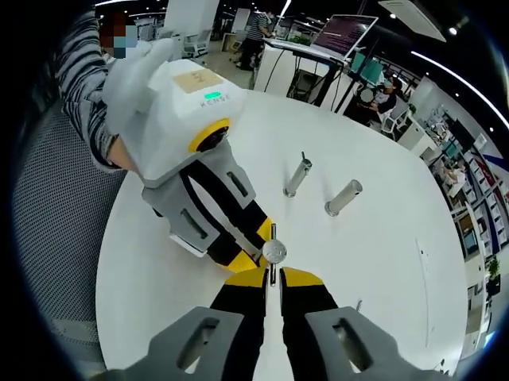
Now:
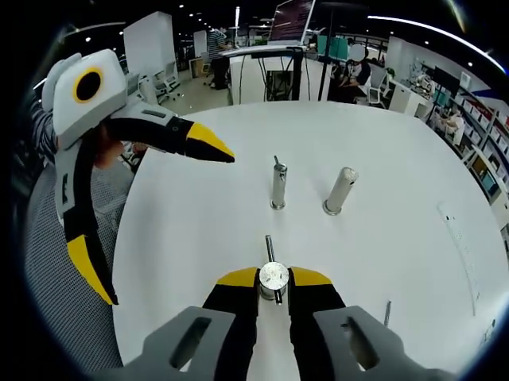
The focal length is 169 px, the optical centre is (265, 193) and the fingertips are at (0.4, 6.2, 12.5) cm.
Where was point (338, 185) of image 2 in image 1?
[344, 192]
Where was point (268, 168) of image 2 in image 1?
[290, 159]
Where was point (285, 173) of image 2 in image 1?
[309, 168]
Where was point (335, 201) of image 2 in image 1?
[336, 204]
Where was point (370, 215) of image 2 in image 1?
[360, 226]
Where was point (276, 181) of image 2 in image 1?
[298, 172]
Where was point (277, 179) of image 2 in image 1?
[299, 171]
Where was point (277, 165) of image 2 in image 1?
[305, 160]
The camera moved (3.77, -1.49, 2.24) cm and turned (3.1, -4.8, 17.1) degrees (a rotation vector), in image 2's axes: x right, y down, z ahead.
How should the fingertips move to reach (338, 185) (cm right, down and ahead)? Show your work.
Match in image 1: (344, 192)
Lens distortion: too large to triangulate
Depth ≈ 17.3 cm
Right of the camera ≈ 8.1 cm
Down from the camera ≈ -0.9 cm
Offset = (right, down, depth) - fingertips = (8.1, -0.9, 17.3) - (0.4, 6.2, 12.5) = (7.7, -7.1, 4.8) cm
Between the fingers? no
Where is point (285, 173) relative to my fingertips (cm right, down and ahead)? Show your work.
Match in image 1: (309, 168)
Lens distortion: small
Without the rotation = (309, 168) rotated by (-3.1, 4.8, -17.1) degrees = (316, 163)
Parallax in x = 316 - 285 = 31 px
Pixels from centre = 316 - 265 = 51 px
Depth = (focal length * move right - pixels from centre * move ahead) / parallax = (169 * 3.77 - 51 * 2.24) / 31 = (637.13 - 114.24) / 31 = 522.89 / 31 = 16.9 cm
Right of the camera = (x - centre x) * depth / focal length = (285 - 265) * 16.9 / 169 = 2.0 cm
Down from the camera = (y - centre y) * depth / focal length = (173 - 193) * 16.9 / 169 = -2.0 cm
Offset = (right, down, depth) - fingertips = (2.0, -2.0, 16.9) - (0.4, 6.2, 12.5) = (1.6, -8.2, 4.4) cm
Between the fingers? no
